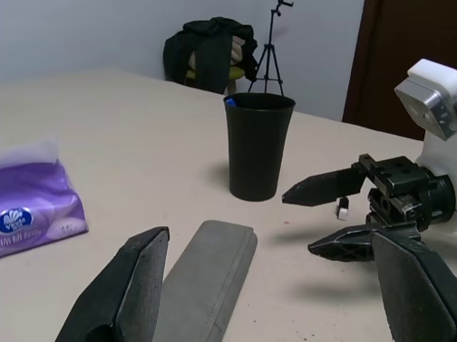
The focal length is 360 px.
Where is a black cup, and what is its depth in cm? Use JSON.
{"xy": [257, 116], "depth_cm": 37.1}
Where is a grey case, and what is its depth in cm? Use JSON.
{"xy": [201, 288], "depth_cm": 26.6}
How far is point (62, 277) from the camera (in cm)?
30.4
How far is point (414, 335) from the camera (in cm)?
8.7
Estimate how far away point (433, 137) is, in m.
0.29
